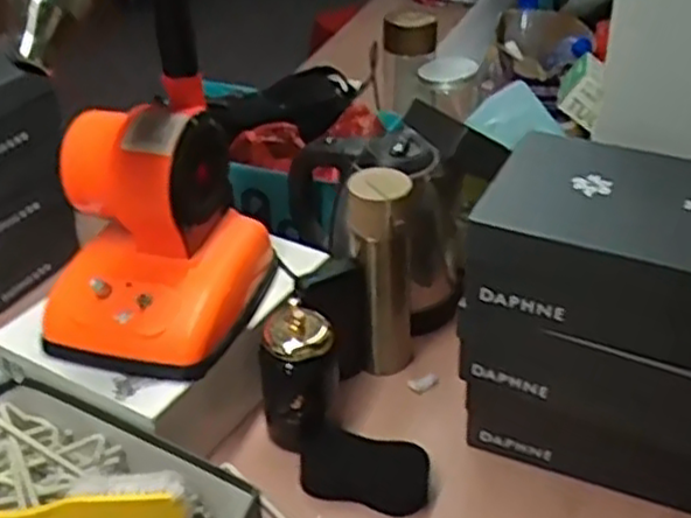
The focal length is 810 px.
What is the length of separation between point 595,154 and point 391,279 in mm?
259

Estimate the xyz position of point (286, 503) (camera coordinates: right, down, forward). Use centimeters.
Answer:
(-5.6, 23.5, 78.1)

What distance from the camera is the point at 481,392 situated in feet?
2.525

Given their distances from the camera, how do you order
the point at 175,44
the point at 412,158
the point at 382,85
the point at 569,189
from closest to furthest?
the point at 569,189 → the point at 175,44 → the point at 412,158 → the point at 382,85

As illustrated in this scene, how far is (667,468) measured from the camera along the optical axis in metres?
0.716

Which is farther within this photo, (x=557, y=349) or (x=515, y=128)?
(x=515, y=128)

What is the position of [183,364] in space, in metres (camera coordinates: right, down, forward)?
(-0.148, 0.097, 0.751)

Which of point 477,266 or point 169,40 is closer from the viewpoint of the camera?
point 477,266

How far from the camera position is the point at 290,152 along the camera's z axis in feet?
3.367

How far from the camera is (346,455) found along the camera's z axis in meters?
0.800

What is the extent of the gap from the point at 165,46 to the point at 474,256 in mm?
353

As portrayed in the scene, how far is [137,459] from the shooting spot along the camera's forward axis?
780 mm

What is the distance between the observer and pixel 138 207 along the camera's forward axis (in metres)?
0.774

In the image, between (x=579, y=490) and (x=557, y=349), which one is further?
(x=579, y=490)

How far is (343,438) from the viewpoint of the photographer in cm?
80.6

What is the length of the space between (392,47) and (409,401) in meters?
0.573

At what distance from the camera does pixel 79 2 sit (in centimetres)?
59.3

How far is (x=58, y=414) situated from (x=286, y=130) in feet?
1.423

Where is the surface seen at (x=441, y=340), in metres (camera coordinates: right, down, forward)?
(0.111, 0.093, 0.927)

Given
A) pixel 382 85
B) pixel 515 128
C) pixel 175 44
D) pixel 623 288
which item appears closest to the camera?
pixel 623 288

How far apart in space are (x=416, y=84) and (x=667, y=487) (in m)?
0.692

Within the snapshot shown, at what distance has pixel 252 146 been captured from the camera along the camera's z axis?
3.409 feet

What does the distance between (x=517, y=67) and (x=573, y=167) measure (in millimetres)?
576
